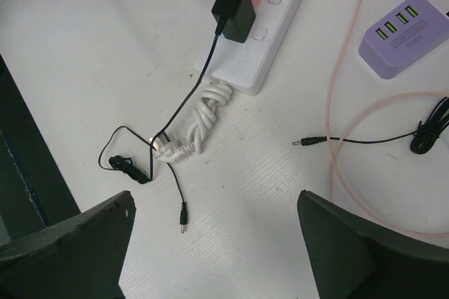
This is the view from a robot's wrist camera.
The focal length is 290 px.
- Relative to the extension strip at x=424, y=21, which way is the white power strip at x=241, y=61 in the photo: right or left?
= left
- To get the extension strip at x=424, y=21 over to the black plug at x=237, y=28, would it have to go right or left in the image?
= left
